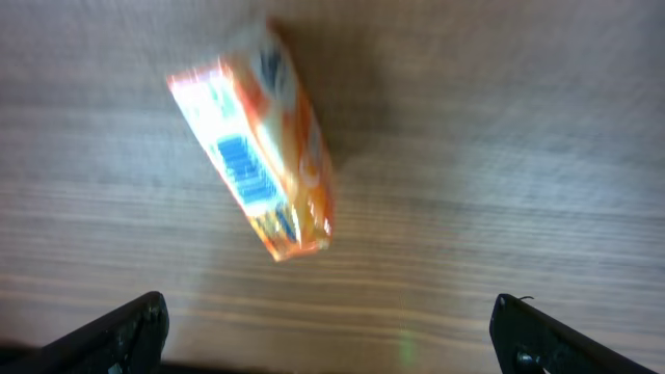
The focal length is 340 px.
Q1. What distance along the pointing axis separates the jaws from the yellow snack bag located at 241,98, in m? Answer in JSON.
A1. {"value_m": 0.022}

Q2. Tell me the along-axis distance from the gripper's tips to the barcode located at 250,177. Report lengths in m. Answer in JSON.
A2. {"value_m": 0.027}

Q3. Where's the yellow snack bag located at 241,98 relative to the claw, left or right? Answer in JSON.
A3. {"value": "left"}

Q4. In the gripper's frame of reference, is the yellow snack bag located at 241,98 up or down from the jaws' axis, and how much, in m? Answer in JSON. Count down as positive.
A4. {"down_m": -0.055}

Q5. Compute the x-y correction (end-effector frame, no approach) needed to point the gripper at the barcode located at 250,177. Report lengths in m. Answer in JSON. Positive means right and down.
A5. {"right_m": -0.025, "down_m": -0.029}

